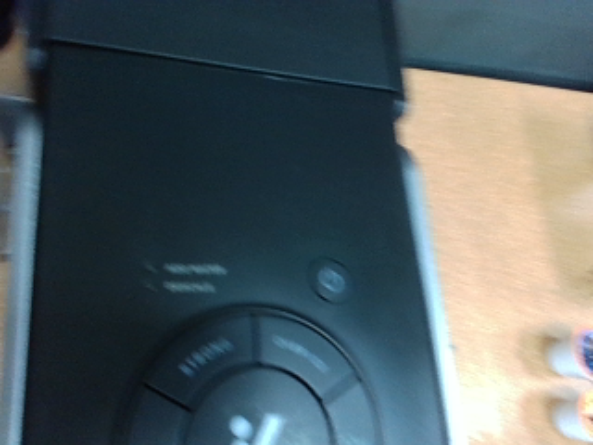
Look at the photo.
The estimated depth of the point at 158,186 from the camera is 15.6 cm.
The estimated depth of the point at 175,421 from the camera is 13.9 cm.
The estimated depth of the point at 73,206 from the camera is 14.7 cm.
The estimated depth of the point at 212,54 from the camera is 17.5 cm.
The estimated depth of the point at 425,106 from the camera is 59.3 cm.
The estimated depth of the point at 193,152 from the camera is 16.3 cm.
